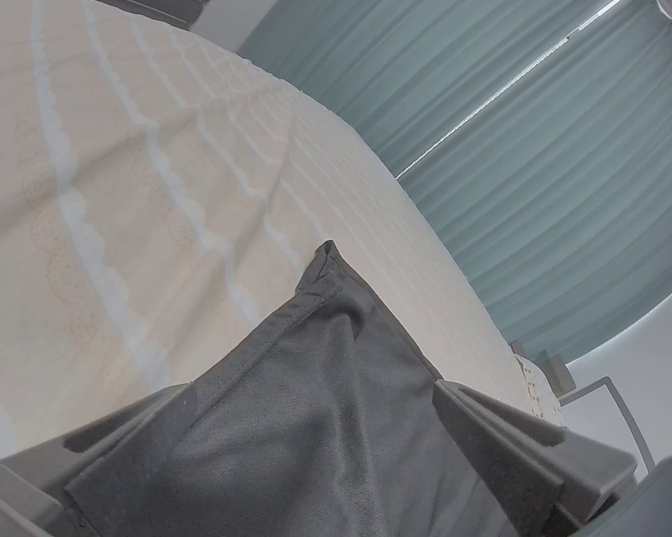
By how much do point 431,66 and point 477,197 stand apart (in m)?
0.85

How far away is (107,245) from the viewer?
0.346 feet

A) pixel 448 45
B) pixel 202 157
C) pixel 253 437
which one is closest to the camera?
pixel 253 437

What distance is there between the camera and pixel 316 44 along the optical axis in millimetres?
1479

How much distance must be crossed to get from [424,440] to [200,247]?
0.848ft

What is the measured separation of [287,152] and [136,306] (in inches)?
12.52

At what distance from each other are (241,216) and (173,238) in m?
0.07

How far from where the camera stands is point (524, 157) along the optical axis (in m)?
1.24

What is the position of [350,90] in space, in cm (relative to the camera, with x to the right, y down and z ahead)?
(11.9, -118.4, 150.3)

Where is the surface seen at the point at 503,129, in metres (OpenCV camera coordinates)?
(0.989, -0.796, 1.245)

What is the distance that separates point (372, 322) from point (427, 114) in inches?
62.62

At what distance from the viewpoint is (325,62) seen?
150.1cm

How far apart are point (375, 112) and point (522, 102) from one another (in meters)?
0.91

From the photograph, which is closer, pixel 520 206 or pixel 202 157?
pixel 202 157

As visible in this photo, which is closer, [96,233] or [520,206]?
[96,233]

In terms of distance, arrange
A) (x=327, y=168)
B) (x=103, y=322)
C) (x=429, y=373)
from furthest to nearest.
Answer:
(x=327, y=168), (x=429, y=373), (x=103, y=322)

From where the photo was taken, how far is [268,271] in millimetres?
195

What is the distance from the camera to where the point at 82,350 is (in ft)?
0.25

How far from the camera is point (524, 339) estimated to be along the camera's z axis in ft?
5.02

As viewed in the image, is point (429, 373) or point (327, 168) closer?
point (429, 373)

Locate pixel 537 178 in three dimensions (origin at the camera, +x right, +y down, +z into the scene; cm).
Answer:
(118.4, -51.3, 124.3)

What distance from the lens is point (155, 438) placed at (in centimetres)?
5.9

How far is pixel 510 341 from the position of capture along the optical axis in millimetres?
1573
